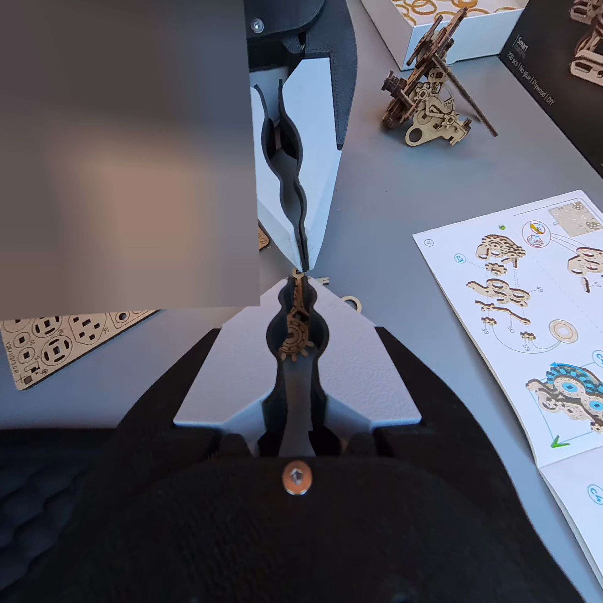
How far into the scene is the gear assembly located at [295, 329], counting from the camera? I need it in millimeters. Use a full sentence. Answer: The gear assembly located at [295, 329] appears at a camera distance of 160 mm.
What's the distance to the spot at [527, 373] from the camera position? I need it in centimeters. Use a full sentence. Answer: From the lens, the spot at [527, 373] is about 14.5 cm away.
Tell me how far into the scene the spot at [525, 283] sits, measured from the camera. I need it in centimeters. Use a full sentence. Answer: From the lens, the spot at [525, 283] is about 16.9 cm away.
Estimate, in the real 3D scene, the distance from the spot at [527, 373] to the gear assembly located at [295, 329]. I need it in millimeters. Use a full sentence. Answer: The distance from the spot at [527, 373] to the gear assembly located at [295, 329] is 136 mm.
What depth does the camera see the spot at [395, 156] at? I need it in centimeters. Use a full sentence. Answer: The distance from the camera to the spot at [395, 156] is 21.5 cm.
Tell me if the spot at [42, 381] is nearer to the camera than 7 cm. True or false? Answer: False
